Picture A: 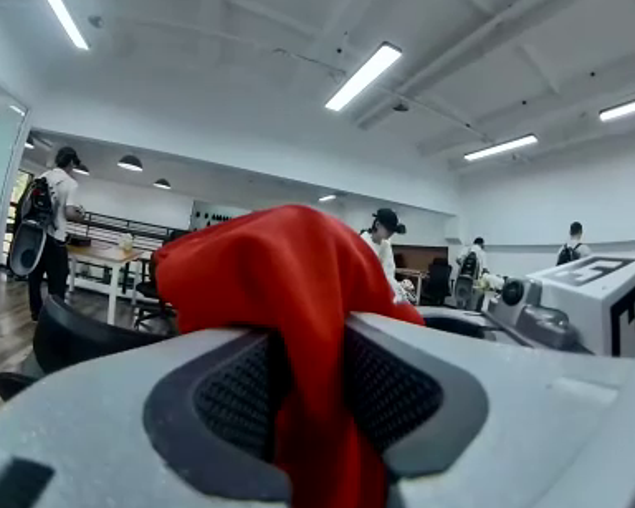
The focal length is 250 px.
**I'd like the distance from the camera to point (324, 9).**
about 2.00 m

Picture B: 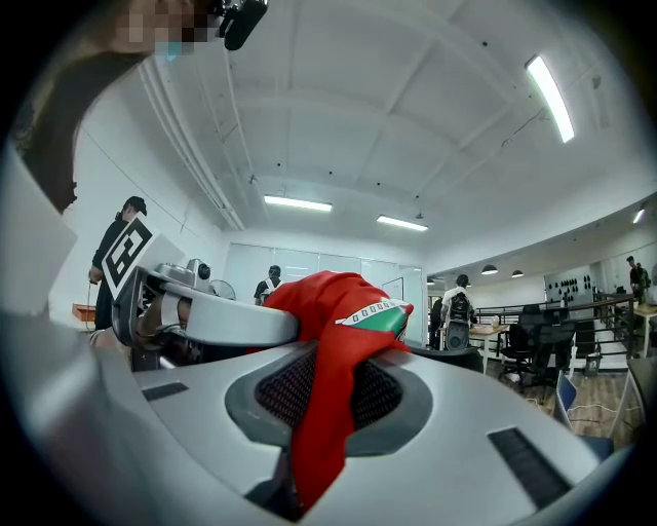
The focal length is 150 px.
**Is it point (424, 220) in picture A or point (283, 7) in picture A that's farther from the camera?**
point (424, 220) in picture A

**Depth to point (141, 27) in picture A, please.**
about 2.12 m

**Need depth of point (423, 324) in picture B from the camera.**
about 4.19 m

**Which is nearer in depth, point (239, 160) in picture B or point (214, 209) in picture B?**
point (239, 160) in picture B

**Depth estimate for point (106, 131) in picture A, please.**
about 2.68 m

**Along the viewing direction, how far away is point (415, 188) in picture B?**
about 3.18 m

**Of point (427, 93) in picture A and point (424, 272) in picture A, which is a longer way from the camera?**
point (424, 272) in picture A

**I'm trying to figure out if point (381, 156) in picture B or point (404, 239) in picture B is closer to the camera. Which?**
point (381, 156) in picture B

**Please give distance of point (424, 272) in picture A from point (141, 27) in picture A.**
about 7.59 m

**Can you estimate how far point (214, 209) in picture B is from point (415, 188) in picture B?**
about 4.77 m

